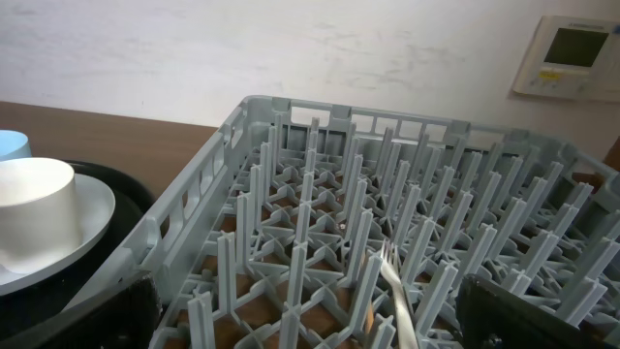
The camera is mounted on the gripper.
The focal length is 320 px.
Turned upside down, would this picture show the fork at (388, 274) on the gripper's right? no
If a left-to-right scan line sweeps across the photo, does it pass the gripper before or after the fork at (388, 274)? before
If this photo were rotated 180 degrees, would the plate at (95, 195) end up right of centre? yes
